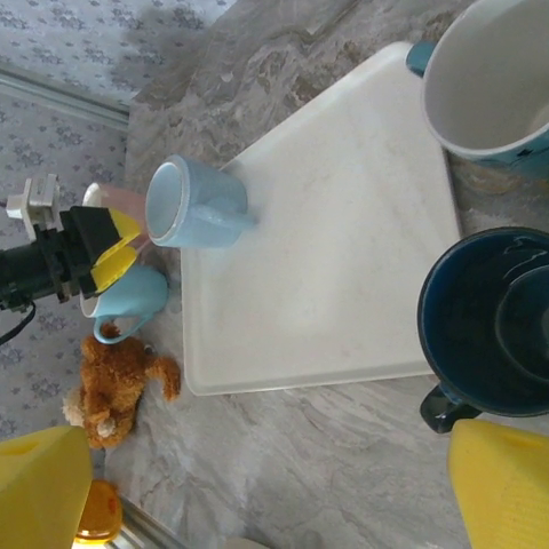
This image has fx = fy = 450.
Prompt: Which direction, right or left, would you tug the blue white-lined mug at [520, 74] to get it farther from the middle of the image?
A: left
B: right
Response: B

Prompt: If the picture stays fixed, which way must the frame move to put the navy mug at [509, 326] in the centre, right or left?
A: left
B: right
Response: B

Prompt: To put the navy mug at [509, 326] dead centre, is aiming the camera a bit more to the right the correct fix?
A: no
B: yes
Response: B

